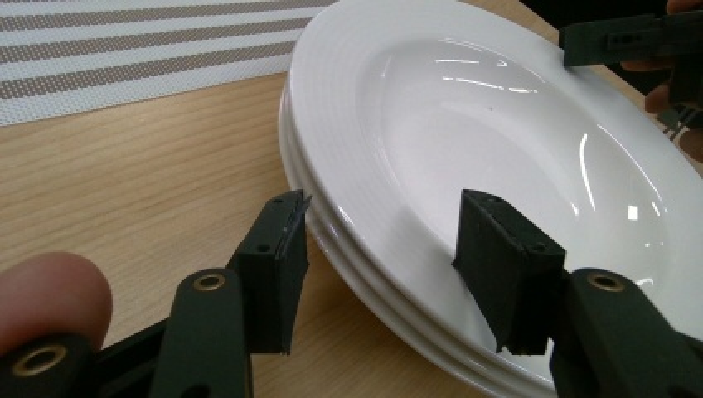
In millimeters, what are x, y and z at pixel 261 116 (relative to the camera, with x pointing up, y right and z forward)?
(42, -47, 185)

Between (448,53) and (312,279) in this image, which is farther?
(448,53)

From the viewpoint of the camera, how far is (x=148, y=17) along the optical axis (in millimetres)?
200

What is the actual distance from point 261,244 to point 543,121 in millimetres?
190

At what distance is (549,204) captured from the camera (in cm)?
18.6

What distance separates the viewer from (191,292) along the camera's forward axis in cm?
6.3

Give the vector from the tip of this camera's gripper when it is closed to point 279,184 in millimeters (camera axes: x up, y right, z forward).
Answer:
(14, -43, 51)

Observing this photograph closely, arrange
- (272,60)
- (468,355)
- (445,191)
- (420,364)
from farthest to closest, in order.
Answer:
(272,60), (445,191), (420,364), (468,355)

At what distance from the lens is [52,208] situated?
12.7 centimetres

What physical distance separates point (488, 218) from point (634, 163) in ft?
0.527

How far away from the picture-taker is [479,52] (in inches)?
7.91

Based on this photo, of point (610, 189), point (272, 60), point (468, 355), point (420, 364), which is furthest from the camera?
point (272, 60)

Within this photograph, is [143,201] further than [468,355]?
Yes

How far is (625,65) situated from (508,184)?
0.433 feet

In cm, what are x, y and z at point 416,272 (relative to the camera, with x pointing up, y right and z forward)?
(-1.9, 1.7, 9.1)

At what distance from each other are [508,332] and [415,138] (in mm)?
117

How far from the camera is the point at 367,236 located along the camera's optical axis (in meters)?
0.092

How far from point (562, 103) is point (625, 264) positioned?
0.301 ft

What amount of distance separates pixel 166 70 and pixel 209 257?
107mm

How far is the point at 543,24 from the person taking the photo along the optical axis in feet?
1.345

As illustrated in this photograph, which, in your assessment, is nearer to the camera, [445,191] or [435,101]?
[445,191]

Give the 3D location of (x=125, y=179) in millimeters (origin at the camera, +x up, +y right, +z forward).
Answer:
(8, -90, 142)

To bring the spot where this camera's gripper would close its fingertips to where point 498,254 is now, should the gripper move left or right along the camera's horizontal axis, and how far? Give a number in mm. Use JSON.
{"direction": "right", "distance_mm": 22}

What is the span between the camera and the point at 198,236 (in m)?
0.138

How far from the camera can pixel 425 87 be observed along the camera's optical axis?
0.630 feet

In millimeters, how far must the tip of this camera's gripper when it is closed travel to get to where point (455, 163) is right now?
81

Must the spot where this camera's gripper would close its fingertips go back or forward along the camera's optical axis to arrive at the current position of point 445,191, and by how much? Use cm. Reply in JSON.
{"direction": "forward", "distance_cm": 5.2}
